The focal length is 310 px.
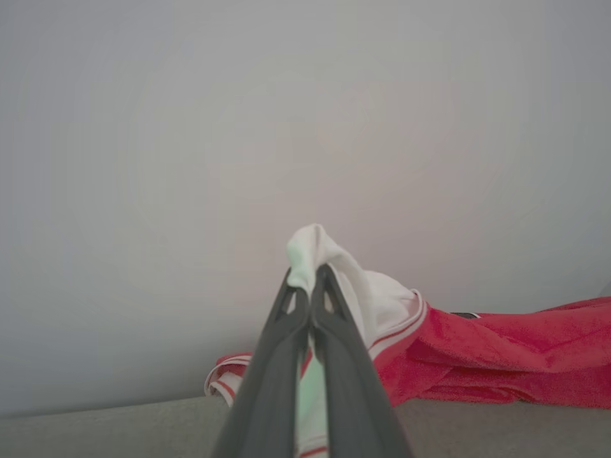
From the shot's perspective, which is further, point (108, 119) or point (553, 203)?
point (553, 203)

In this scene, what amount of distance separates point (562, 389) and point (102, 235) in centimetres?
39.2

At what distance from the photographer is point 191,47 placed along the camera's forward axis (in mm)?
217

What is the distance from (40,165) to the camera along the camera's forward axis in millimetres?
233

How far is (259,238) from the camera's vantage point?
0.302 meters

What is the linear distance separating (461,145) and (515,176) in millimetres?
80

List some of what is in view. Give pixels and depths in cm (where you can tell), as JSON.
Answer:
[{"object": "garment", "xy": [545, 356]}, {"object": "plain pale wall", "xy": [227, 127], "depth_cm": 23.8}]

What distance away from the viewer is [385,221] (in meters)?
0.315

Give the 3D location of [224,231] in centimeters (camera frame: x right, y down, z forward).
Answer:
(-7.5, 0.3, 29.1)

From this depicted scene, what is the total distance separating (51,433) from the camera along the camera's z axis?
186 mm

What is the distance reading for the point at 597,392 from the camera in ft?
0.732

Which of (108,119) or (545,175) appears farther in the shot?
(545,175)

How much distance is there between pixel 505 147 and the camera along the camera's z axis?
287 mm

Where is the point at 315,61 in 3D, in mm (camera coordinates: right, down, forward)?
(7, -127, 231)

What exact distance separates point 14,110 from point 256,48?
0.178 metres

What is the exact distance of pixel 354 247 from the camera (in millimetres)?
327

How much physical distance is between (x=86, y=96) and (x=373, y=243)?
0.274 meters
